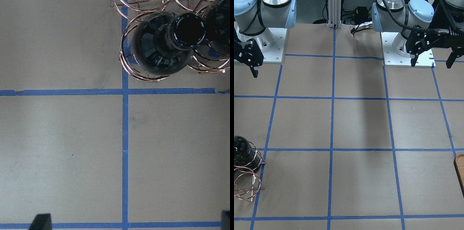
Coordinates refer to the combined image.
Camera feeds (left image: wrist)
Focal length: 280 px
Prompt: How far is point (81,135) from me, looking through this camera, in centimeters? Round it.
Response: 48

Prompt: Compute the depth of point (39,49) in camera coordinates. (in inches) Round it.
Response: 18

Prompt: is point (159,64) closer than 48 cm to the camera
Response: Yes

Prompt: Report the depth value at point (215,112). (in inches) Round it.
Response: 19

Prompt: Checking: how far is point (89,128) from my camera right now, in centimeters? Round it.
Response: 48

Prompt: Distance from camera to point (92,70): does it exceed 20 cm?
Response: Yes

